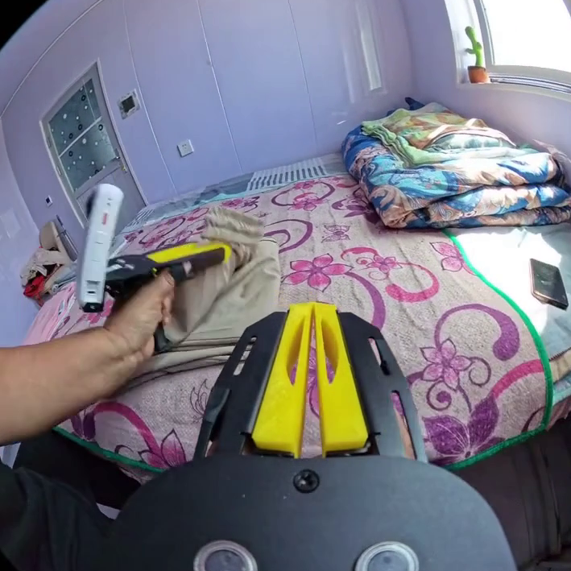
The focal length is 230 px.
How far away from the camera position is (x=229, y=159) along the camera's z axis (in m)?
1.518

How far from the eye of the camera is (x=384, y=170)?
2.003 ft

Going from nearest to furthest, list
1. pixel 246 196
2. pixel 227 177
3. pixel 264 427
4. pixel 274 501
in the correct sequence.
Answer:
pixel 274 501 → pixel 264 427 → pixel 246 196 → pixel 227 177

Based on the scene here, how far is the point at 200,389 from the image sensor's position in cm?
31.2

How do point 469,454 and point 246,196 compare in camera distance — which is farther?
point 246,196

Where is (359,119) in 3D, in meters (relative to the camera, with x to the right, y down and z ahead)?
(0.480, -1.177, 1.305)

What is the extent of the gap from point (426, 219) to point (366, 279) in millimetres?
258

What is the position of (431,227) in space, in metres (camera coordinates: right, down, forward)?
(0.371, -0.159, 0.501)

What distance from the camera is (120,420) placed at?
0.999ft

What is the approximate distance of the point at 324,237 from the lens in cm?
58.8

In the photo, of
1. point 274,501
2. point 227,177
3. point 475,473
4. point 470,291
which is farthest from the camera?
point 227,177

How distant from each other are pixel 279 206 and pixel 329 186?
0.796 feet

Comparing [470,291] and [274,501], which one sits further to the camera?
[470,291]

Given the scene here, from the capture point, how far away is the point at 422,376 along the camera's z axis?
245mm

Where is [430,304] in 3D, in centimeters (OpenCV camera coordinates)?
(24.3, 2.9, 33.0)

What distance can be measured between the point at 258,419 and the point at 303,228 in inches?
24.56

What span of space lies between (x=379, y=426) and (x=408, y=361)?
257 mm

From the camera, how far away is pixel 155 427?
0.290 metres

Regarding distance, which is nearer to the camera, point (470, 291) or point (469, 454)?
point (469, 454)

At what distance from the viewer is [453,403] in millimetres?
210

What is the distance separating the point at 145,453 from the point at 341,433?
1.337ft

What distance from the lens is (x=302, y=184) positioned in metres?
0.992

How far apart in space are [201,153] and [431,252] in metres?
1.681
